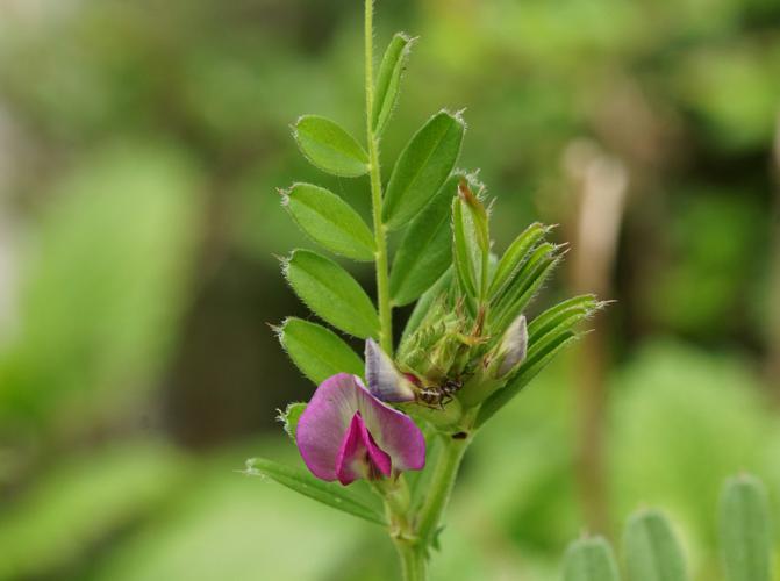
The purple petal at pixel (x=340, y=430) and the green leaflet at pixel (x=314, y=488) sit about 2.0cm from each other.
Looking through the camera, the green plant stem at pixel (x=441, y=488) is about 21.1cm away.
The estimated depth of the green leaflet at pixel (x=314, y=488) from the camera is 21.8cm.
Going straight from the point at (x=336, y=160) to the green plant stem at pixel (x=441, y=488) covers 4.7cm.
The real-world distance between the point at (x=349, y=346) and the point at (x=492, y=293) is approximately 2.6cm.
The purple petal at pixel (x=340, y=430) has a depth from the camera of 20.0cm.
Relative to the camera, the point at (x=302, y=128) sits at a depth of 22.0cm.
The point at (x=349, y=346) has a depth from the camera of 22.8cm.
